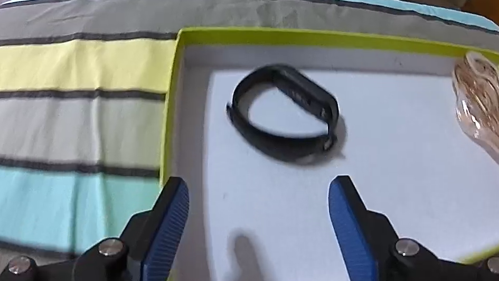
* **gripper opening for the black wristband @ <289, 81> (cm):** 6.7
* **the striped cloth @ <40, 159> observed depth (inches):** 6.4
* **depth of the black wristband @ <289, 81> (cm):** 19.7
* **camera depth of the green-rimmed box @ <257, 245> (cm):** 15.5
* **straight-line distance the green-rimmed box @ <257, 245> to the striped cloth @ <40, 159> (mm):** 137
